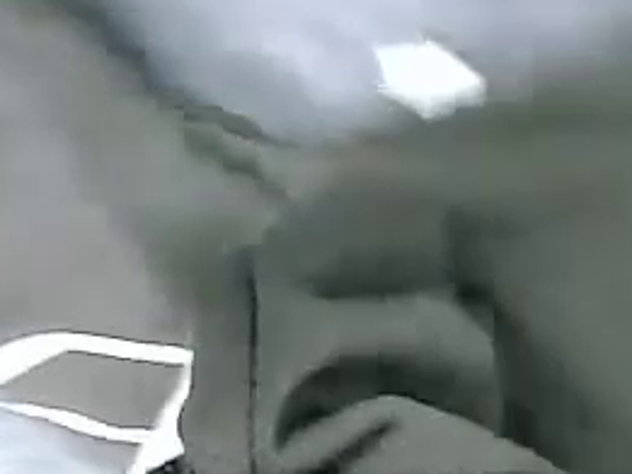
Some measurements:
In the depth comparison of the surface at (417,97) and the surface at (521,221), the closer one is the surface at (521,221).
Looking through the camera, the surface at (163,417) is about 21.0cm away.
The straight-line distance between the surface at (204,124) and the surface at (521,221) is 6.9cm.
